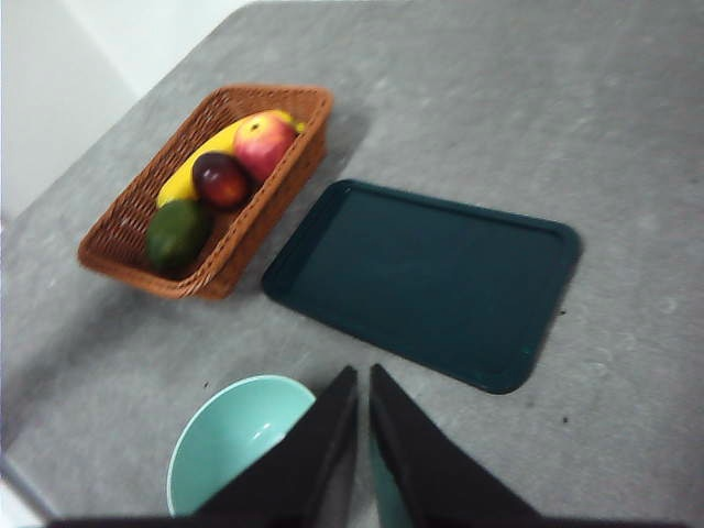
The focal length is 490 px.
Going 0.27 metres along the direction the fingers point: short of the teal bowl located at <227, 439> still?
No.

Would moving the gripper 0.5 metres in its pointing direction leave it still before the avocado?
No.

Work out where to send the fingers, relative to themselves, to reach the red-orange fruit located at <264, 142>. (Unit: metres) Answer in a sentence.
The gripper-frame move from the fingertips to the red-orange fruit located at <264, 142> is 0.102 metres to the left, 0.001 metres up and 0.431 metres forward.

Relative to the gripper, how far over to the left or right is the teal bowl, in metres? Answer in a sentence.
Measured left/right from the fingertips, the teal bowl sits 0.104 metres to the left.

What distance along the pointing axis separates the jaws from the dark tray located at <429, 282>, in metres? Answer in a sentence.
Along where the gripper points, the separation between its tips and the dark tray is 0.298 metres.

what is distance of the dark maroon fruit located at <220, 179> to the camera
(Unit: metres) Answer in a sentence.
The distance from the camera to the dark maroon fruit located at <220, 179> is 0.526 metres.

Looking at the image, how far left or right of the fingertips is the dark maroon fruit located at <220, 179>, in metres? Answer in a sentence.
Lining my fingers up with the dark maroon fruit located at <220, 179> takes a sideways move of 0.148 metres to the left.

